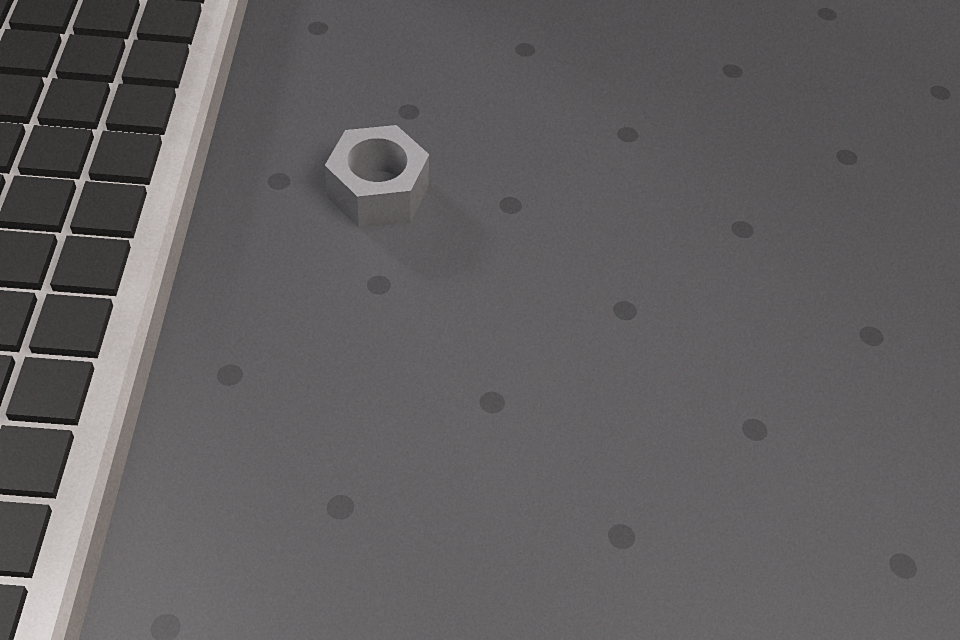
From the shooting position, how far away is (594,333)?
0.315 metres

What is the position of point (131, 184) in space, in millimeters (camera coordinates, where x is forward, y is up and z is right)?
(317, 37, -95)

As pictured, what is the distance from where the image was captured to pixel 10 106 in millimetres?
328

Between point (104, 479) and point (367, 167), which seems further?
point (367, 167)

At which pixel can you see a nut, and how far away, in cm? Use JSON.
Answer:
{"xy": [377, 157], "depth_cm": 34.0}

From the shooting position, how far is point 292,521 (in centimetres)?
27.7

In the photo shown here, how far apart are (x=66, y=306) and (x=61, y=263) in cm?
1.4

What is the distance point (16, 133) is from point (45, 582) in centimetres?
13.4

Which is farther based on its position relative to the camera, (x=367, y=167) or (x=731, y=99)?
(x=731, y=99)

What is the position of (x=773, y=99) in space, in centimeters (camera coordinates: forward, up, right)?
(37.3, 7.0, 9.4)

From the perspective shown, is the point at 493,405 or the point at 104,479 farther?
the point at 493,405

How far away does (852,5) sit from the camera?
403 mm

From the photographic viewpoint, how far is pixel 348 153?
0.330 metres

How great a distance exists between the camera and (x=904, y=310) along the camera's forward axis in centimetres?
32.6

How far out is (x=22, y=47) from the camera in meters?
0.342

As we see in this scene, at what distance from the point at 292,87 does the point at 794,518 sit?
0.197 metres

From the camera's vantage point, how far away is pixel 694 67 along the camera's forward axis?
380 mm

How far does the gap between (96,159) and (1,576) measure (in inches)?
4.70
